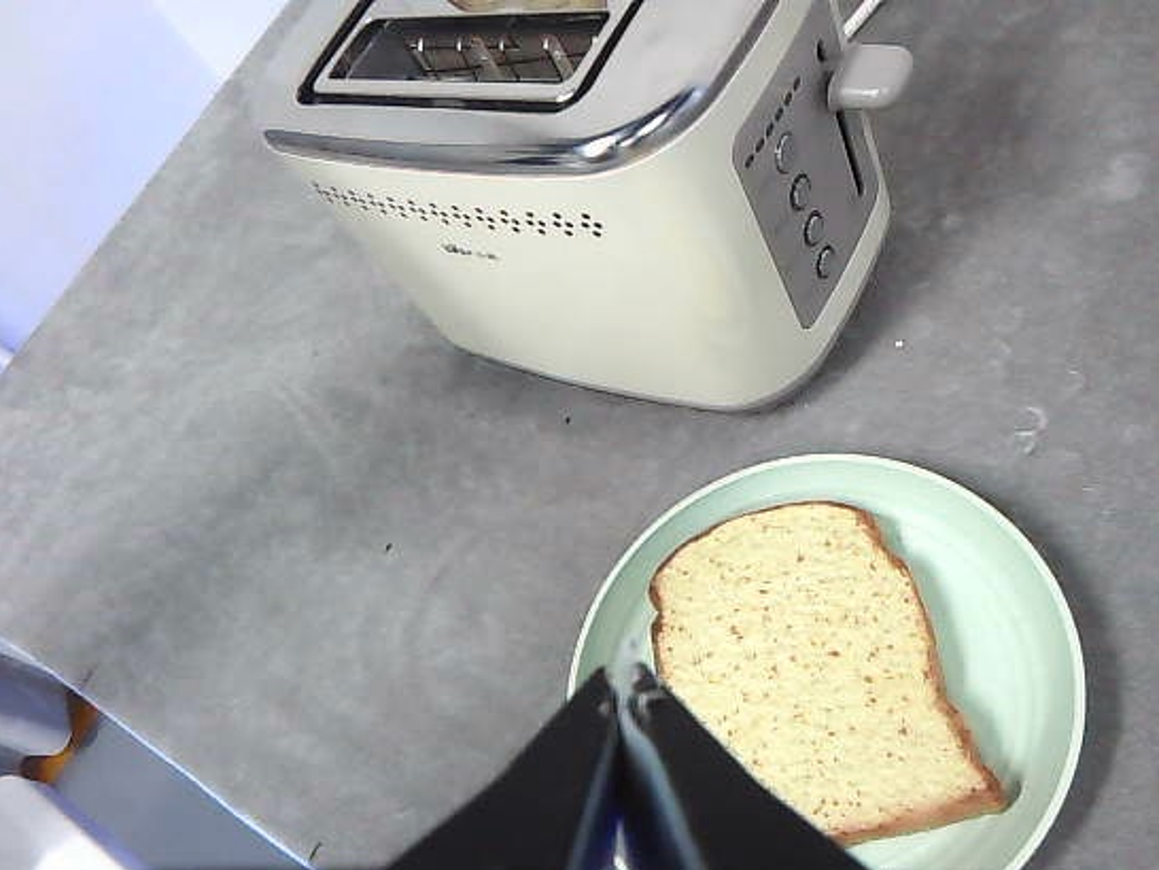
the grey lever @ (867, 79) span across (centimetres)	2.9
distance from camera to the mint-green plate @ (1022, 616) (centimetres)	36.8
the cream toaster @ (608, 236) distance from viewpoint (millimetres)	364
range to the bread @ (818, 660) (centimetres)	38.0
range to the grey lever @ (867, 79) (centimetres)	37.1
